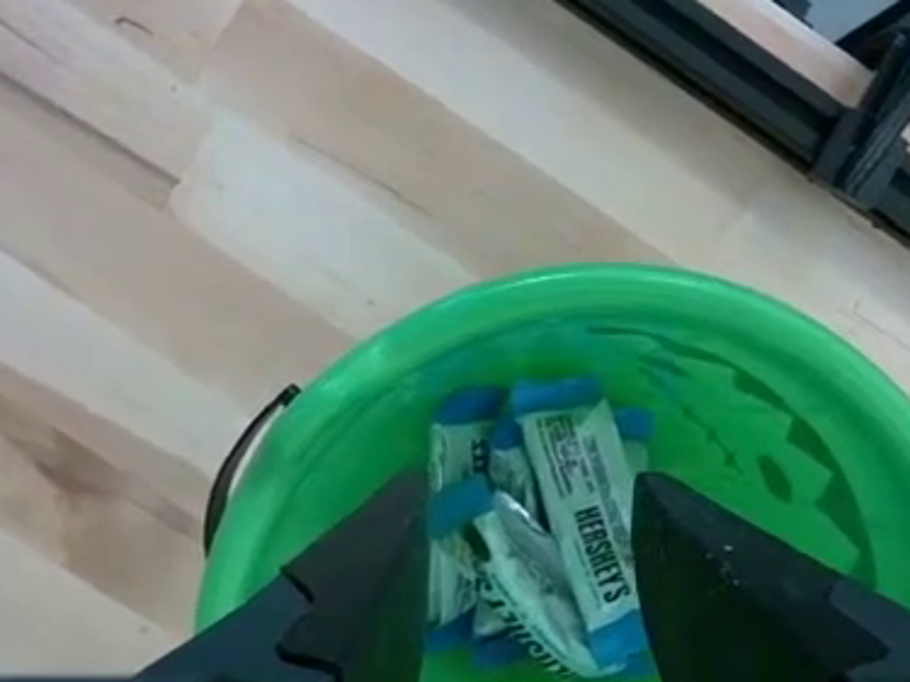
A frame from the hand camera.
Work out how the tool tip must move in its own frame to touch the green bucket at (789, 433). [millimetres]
67 mm to the right; 25 mm down; 84 mm forward
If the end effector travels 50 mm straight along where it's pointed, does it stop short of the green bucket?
yes
